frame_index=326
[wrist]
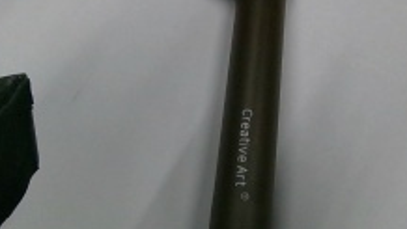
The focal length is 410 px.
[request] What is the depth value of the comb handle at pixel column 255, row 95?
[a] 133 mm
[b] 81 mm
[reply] a
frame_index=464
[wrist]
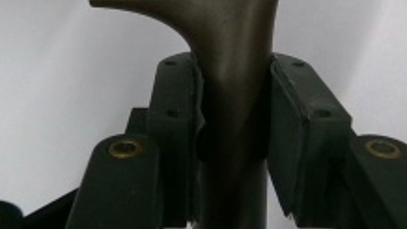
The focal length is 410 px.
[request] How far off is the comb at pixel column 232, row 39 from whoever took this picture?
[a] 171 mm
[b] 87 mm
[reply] b
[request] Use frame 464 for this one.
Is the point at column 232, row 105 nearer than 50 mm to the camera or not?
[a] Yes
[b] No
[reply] b
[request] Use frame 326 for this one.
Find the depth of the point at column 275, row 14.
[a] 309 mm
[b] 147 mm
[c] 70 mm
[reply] b
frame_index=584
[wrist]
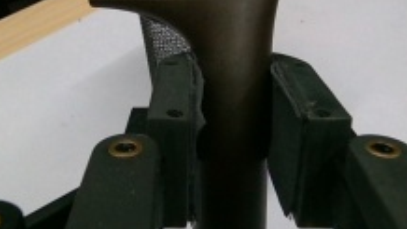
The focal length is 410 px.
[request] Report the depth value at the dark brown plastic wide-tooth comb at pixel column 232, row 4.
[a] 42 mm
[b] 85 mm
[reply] b
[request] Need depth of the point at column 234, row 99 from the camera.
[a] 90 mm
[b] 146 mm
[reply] a
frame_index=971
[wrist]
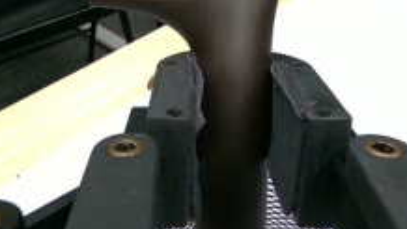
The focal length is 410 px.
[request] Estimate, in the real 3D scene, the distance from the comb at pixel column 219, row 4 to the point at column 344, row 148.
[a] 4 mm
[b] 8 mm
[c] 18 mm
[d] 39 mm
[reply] d
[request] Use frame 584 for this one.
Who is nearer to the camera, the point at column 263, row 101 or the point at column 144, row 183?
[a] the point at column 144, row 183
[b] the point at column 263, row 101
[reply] a
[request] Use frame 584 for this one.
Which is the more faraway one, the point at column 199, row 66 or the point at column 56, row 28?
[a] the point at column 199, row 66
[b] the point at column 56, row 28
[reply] b
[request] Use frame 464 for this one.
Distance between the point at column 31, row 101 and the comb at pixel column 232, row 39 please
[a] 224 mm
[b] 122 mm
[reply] b
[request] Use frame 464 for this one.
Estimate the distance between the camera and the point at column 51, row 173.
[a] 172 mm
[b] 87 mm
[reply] a
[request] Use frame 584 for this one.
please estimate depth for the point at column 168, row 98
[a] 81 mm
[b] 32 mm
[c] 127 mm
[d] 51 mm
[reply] a
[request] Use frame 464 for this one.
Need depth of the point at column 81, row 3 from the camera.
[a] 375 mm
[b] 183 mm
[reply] b
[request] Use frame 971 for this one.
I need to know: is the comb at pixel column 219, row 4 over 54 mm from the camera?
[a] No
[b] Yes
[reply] b
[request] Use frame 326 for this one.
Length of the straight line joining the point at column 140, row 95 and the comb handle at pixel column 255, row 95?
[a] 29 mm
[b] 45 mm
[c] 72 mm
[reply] b
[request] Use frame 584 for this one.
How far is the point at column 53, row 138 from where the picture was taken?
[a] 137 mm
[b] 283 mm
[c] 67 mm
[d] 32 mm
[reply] b
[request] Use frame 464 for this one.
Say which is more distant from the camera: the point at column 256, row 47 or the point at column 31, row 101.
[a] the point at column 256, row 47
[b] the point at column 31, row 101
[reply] b
